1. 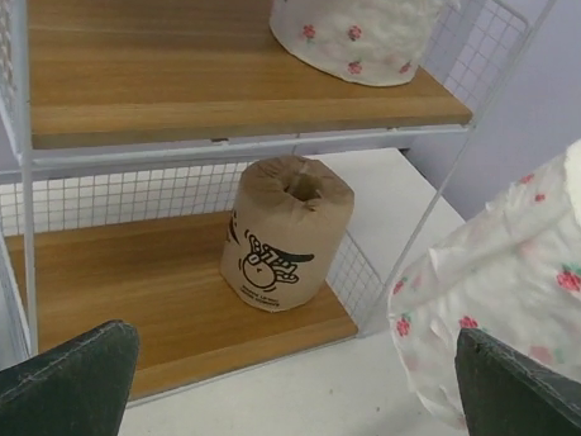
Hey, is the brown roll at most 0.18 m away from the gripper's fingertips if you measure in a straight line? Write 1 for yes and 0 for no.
0
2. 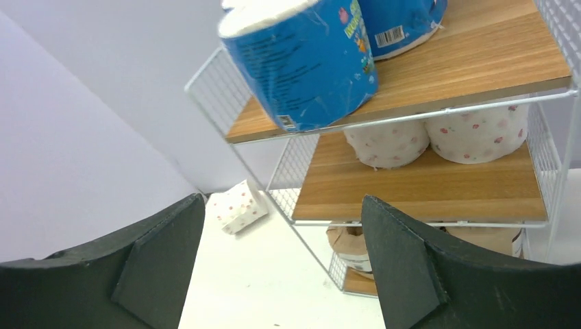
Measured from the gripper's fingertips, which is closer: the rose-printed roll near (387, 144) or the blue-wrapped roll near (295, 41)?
The blue-wrapped roll.
